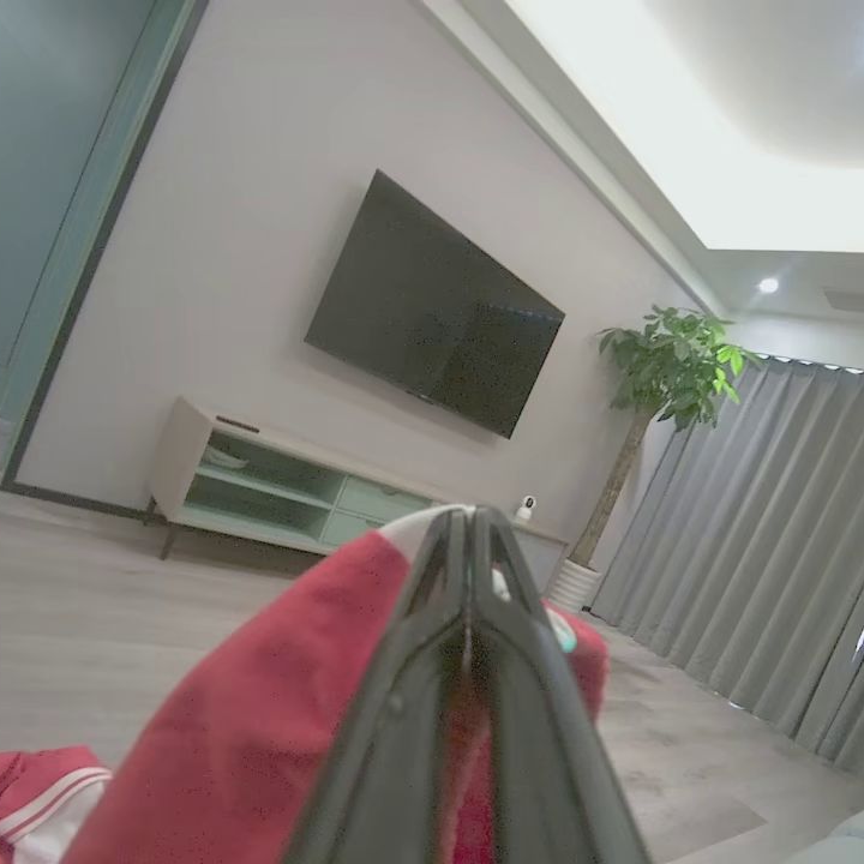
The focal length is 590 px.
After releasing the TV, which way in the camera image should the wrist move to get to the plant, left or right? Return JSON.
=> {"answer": "right"}
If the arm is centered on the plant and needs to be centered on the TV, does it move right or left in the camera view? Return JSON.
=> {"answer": "left"}
